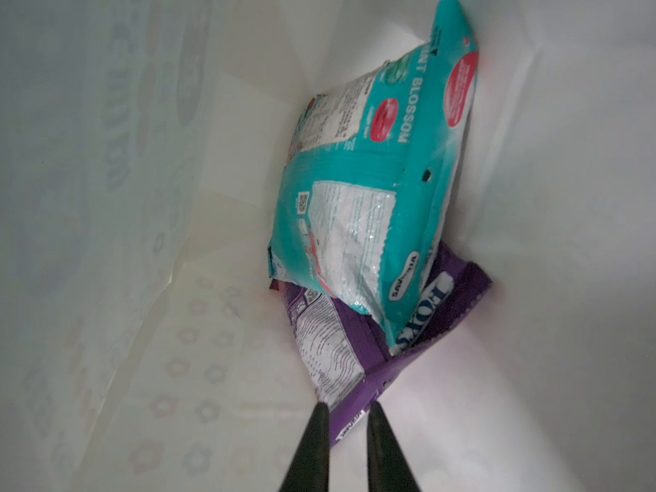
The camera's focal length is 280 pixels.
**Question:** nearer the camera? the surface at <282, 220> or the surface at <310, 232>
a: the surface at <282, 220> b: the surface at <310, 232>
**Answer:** b

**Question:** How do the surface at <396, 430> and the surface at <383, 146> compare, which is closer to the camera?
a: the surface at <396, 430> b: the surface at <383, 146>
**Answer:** b

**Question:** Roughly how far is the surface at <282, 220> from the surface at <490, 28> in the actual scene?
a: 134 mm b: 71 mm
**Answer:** a

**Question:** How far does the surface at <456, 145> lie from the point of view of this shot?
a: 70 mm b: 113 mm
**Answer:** b

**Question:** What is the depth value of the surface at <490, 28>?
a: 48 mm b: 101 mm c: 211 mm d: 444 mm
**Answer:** b

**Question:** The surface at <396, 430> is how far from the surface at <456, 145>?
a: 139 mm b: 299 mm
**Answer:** a

